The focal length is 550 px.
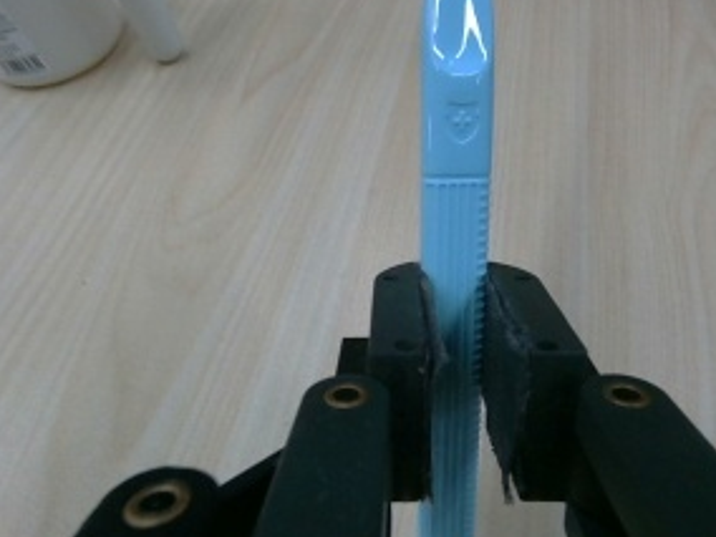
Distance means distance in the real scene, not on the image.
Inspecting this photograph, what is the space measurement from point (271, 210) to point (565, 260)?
0.11 m

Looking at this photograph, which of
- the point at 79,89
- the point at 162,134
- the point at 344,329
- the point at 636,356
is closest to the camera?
the point at 636,356

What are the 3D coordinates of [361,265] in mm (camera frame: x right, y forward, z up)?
(2, 192, 1)

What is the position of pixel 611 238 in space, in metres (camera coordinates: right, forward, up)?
(0.087, 0.181, 0.010)

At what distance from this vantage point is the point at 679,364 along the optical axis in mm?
153

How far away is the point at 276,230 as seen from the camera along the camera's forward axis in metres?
0.21

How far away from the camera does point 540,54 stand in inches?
9.40

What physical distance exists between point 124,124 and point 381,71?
0.12m

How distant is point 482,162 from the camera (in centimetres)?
8.2

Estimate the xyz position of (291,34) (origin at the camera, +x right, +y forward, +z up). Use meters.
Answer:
(-0.033, 0.277, 0.117)

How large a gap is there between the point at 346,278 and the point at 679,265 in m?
0.11

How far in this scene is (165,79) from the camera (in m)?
0.27

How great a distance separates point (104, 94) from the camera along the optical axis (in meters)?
0.27

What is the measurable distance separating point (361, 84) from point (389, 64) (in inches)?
0.71

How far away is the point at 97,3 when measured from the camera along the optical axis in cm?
27.4

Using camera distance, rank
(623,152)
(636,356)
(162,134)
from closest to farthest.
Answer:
1. (636,356)
2. (623,152)
3. (162,134)

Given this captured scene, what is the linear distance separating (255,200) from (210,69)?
0.09 meters

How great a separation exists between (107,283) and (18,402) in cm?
4.7

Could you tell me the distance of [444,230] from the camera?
0.281 feet

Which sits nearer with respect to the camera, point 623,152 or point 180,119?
point 623,152

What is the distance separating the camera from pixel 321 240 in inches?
7.91

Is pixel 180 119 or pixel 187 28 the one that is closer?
pixel 180 119
